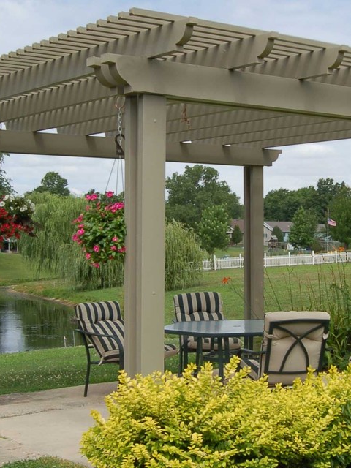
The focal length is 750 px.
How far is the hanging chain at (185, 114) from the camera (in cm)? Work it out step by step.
Endpoints: (183, 103), (188, 128)
True size ≈ 19.7 cm
Size in pixels = √((188 − 183)² + (128 − 103)²) = 25 px
Depth = focal length × true size / size in pixels = 750 × 19.7 / 25 = 591.0 cm
